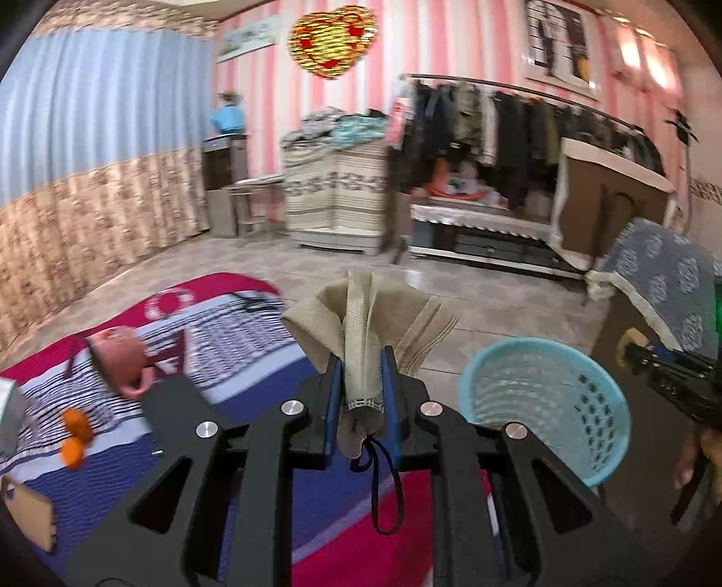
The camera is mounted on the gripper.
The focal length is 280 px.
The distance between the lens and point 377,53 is 1.70 metres.
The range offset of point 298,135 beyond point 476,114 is 0.36 metres.
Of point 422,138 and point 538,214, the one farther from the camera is point 538,214.
